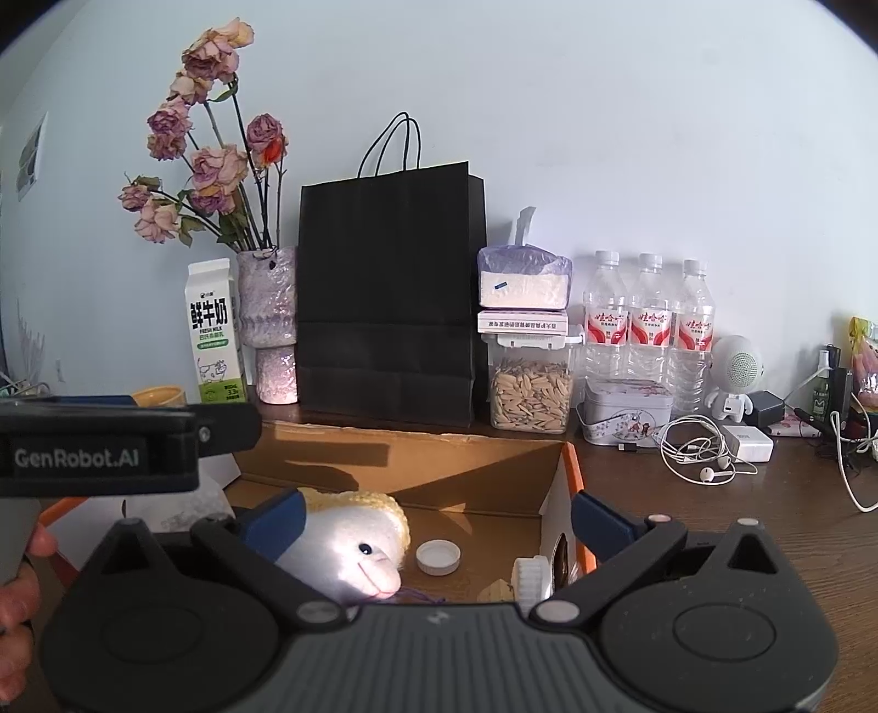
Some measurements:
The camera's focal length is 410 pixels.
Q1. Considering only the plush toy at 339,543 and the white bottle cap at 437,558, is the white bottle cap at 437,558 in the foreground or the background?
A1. The background.

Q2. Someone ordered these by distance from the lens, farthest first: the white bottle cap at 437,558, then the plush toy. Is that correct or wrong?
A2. Correct.

